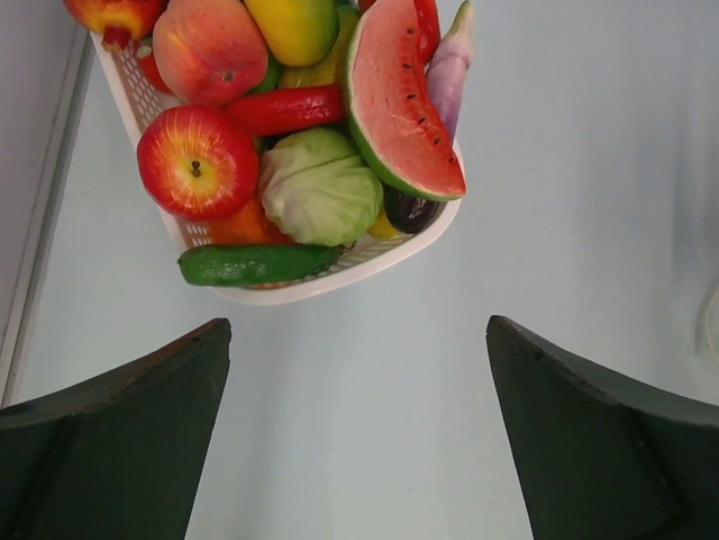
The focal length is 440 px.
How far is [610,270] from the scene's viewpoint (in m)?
0.463

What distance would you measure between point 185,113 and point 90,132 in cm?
19.1

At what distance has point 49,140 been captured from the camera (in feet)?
1.326

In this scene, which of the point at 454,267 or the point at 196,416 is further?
the point at 454,267

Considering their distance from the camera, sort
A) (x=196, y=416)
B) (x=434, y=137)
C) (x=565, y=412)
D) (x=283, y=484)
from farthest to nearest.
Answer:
(x=283, y=484) → (x=434, y=137) → (x=196, y=416) → (x=565, y=412)

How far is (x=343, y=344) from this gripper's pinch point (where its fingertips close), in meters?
0.270

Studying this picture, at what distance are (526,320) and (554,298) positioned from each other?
39 millimetres

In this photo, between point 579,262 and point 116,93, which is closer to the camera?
point 116,93

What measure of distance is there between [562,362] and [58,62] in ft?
1.599

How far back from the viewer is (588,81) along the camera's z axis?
48.3cm

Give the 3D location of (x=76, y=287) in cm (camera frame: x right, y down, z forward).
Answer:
(-25.5, 1.8, 38.5)

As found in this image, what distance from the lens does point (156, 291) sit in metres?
0.394

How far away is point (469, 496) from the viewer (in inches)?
16.42

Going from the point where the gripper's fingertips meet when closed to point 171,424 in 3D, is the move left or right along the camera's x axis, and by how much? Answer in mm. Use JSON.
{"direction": "left", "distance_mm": 44}

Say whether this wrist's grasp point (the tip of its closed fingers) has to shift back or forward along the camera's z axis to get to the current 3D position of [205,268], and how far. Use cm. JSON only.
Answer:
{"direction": "forward", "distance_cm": 14.7}

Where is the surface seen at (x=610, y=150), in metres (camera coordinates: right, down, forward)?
(0.271, -0.129, 0.479)

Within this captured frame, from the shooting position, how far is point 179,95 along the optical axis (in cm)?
31.8

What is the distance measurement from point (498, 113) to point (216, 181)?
317mm

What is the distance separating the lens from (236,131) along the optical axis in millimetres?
292

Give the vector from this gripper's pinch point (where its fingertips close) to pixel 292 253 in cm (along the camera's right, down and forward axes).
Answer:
(-5.2, -2.9, 18.3)

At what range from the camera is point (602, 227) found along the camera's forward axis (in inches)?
18.41

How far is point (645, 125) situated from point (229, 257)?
473 mm

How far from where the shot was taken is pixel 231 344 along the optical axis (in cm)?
39.8

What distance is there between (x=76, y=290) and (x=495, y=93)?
0.453 metres

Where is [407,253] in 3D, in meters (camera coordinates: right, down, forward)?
(0.035, -0.011, 0.348)

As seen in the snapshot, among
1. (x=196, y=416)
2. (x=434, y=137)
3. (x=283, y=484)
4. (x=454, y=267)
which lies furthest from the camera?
(x=454, y=267)

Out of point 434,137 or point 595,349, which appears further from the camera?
point 595,349
